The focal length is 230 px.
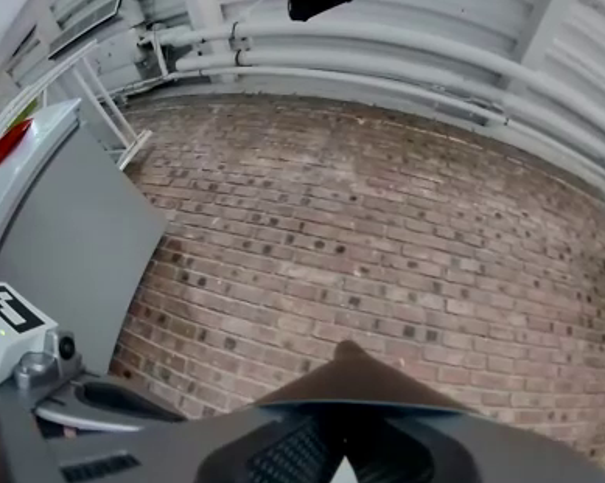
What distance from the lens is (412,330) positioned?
0.681 metres

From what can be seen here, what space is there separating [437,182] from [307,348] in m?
0.911

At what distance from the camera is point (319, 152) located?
1.108m

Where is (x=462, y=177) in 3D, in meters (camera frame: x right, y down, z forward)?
(0.765, -0.333, 0.973)

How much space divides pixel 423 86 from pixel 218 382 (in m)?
1.675

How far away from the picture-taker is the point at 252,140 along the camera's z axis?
1213mm

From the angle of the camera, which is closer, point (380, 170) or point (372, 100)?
point (380, 170)

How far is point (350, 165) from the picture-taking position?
1.050 meters

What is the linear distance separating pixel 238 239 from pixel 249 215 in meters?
0.117

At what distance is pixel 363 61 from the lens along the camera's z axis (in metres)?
1.064

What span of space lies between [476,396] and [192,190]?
1.425 metres

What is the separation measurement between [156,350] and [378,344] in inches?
30.78

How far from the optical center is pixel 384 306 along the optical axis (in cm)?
73.1

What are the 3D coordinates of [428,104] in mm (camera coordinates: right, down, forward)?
(760, -898, 1267)

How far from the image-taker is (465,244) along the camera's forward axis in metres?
0.804

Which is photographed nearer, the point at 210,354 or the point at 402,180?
the point at 210,354

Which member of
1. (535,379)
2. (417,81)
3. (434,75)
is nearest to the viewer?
(535,379)

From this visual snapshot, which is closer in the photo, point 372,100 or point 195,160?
point 195,160

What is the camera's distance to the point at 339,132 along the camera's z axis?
3.864ft

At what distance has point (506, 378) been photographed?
54.2 centimetres

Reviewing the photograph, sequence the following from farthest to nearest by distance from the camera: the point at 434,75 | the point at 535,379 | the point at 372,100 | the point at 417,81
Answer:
the point at 372,100, the point at 417,81, the point at 434,75, the point at 535,379

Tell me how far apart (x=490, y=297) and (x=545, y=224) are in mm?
602

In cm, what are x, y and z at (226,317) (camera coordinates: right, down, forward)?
(-26.6, 25.5, 78.0)
